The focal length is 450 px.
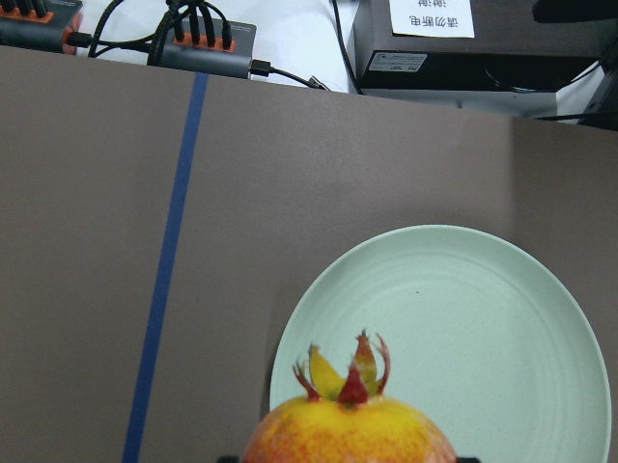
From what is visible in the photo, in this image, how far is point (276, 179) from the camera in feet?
1.112

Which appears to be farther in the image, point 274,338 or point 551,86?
point 551,86

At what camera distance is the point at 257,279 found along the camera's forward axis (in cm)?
32.2

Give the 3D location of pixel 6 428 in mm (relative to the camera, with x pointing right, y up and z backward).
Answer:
(-194, -128, -283)

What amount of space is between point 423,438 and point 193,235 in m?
0.207

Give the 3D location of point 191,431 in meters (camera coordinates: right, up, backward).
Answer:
(-0.078, -0.134, -0.296)

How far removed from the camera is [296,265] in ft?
1.072

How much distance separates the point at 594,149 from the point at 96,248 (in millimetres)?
404

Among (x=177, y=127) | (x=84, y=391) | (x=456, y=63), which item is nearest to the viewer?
(x=84, y=391)

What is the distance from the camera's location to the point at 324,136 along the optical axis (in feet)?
1.150

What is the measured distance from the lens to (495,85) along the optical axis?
0.473 m

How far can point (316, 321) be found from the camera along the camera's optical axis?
0.304 meters

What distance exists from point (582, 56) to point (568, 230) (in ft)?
0.650

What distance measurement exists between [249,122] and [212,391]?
0.654 feet

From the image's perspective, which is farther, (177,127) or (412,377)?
(177,127)

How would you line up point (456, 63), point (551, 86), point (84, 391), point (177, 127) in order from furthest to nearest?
point (551, 86), point (456, 63), point (177, 127), point (84, 391)

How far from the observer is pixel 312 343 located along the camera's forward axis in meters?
0.303

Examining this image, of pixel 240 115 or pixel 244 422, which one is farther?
pixel 240 115

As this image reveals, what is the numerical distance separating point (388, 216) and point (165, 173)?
171mm

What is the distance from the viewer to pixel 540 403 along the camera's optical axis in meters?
0.318

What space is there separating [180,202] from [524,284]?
26.0 cm

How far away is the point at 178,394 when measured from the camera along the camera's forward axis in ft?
0.983

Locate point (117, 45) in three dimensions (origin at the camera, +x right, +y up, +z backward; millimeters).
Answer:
(-184, 177, -426)
